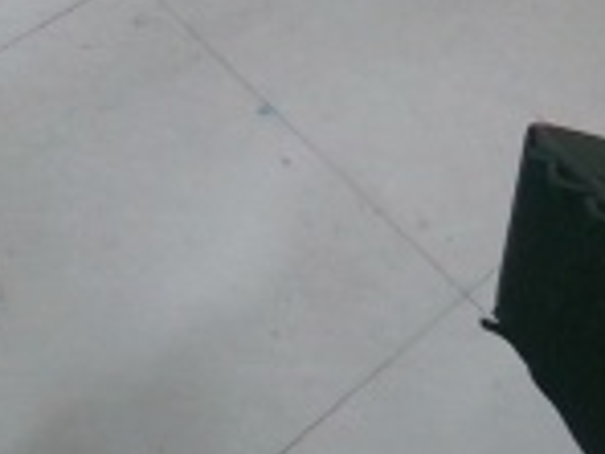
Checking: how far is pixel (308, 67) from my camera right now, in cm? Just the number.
17.7
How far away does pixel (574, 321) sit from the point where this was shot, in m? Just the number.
0.098
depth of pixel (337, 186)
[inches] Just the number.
6.5
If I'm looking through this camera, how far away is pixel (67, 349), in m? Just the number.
0.143
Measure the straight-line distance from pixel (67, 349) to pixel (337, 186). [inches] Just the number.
2.3
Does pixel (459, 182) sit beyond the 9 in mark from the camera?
nope
